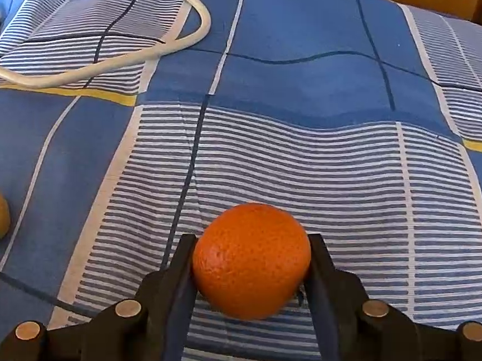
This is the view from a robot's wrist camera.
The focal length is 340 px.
Operator: How wide is the orange located at (252, 254), so I know how far to open the claw? Tell me briefly.
Robot: Close to 3.2 cm.
Operator: how far away is the orange located at (252, 254) from the camera in this shot
Tell me briefly.
Robot: I'd say 9.3 cm.
